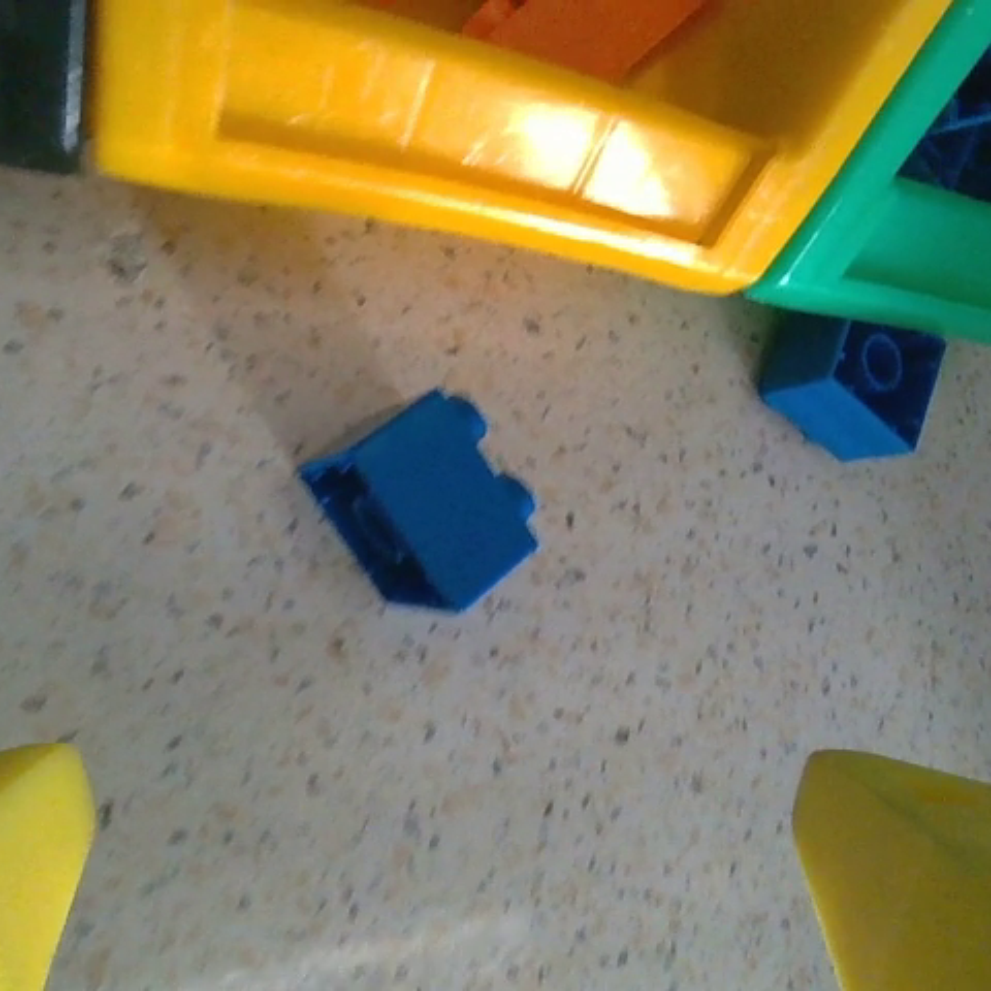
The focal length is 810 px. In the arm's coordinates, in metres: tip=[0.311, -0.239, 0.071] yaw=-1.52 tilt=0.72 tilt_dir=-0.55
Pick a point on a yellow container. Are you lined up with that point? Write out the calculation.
Yellow container: at (680, 176)
Going straight down, the gripper lands at: (298, 711)
Error right in the picture ≈ 0.051 m
Error up in the picture ≈ 0.093 m
Picture right, in the arm's axes = (cos(yaw), sin(yaw)) = (cos(-1.52), sin(-1.52)) = (0.051, -0.999)
Picture up, in the arm's axes = (-sin(yaw), cos(yaw)) = (0.999, 0.051)
Move = error right × picture right + error up × picture up = 0.051 × (0.051, -0.999) + 0.093 × (0.999, 0.051) = (0.096, -0.046) m
New position = tip + move = (0.311, -0.239) + (0.096, -0.046) = (0.407, -0.285) m
Distance to move = √(0.096² + (-0.046)²) = 0.106 m
Lined up (within 0.02 m)? 0.106 ≥ 0.02, so no
